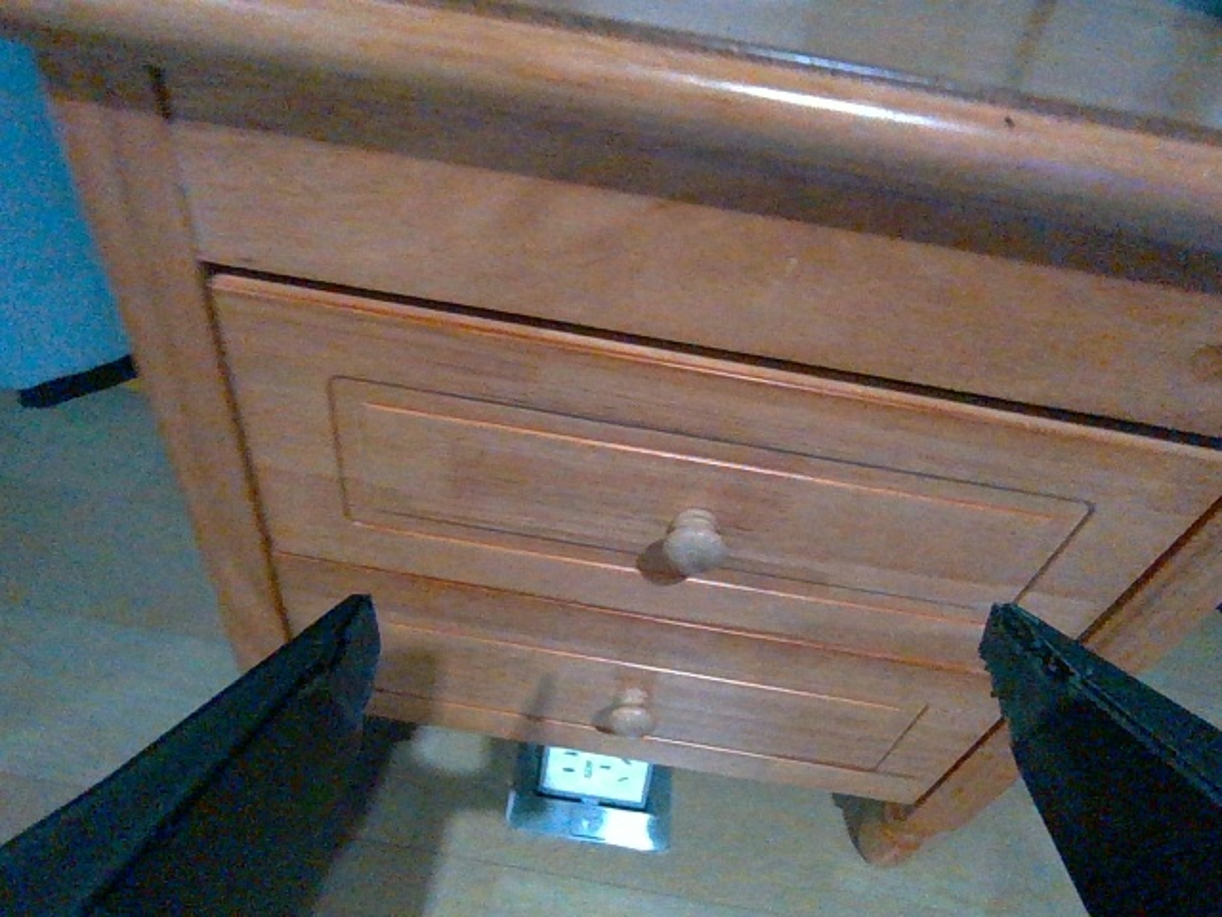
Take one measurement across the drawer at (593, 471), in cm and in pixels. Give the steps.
Physical span ≈ 35.2 cm
Edges: (240, 409), (1144, 569)
Apparent span = sqrt((1144 - 240)^2 + (569 - 409)^2) = 918 px
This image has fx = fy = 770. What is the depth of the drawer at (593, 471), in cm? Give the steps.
Depth = focal length * physical span / apparent span = 770 * 35.2 / 918 = 29.5 cm
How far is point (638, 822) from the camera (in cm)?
53.2
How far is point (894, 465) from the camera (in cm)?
26.8
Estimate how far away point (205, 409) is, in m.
0.28
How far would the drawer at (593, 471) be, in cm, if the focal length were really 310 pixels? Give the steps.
Depth = focal length * physical span / apparent span = 310 * 35.2 / 918 = 11.9 cm
